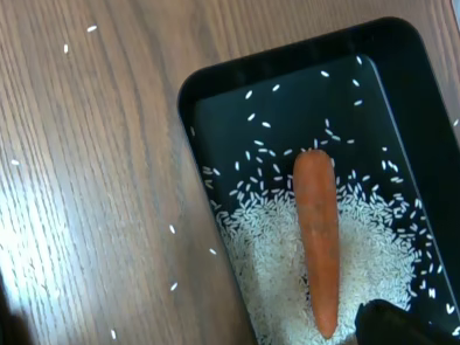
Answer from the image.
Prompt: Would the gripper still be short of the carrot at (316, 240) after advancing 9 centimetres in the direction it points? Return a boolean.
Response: True

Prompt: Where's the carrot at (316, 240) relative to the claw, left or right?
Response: Confirmed: right.

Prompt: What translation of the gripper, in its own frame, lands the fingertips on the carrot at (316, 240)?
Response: It's 9.5 centimetres right, 7.4 centimetres down and 14.7 centimetres forward.

